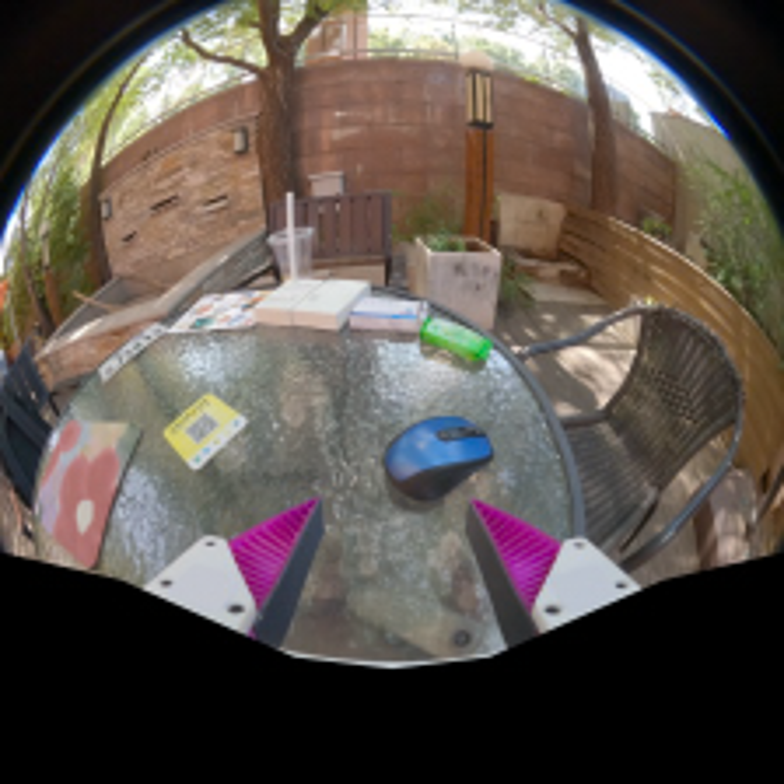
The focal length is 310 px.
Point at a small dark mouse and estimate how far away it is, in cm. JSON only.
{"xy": [435, 456], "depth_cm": 22.1}
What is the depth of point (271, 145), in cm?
196.5
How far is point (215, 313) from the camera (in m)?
0.489
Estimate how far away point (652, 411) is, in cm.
58.5
